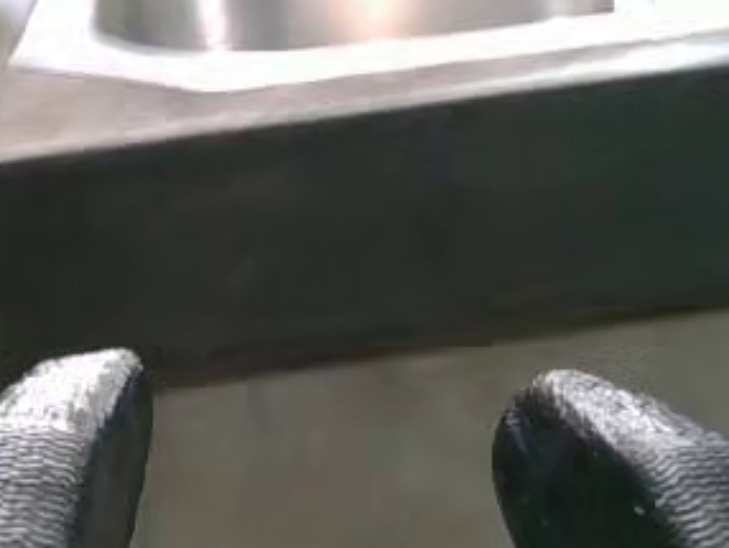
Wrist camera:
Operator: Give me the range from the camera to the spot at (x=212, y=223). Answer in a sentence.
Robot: The depth of the spot at (x=212, y=223) is 307 mm.
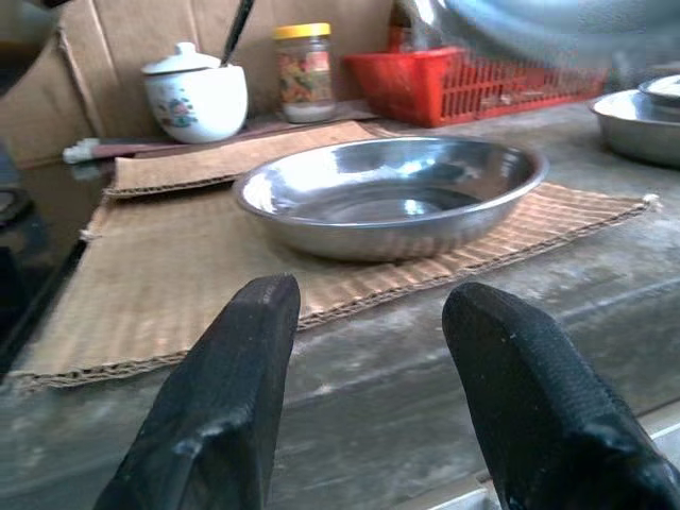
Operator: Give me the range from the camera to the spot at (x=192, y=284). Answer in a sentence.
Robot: The depth of the spot at (x=192, y=284) is 200 mm.
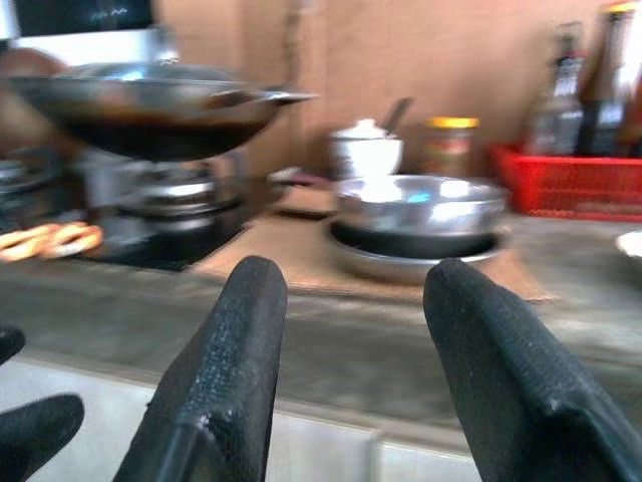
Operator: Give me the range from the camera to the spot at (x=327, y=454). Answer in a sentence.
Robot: The depth of the spot at (x=327, y=454) is 326 mm.
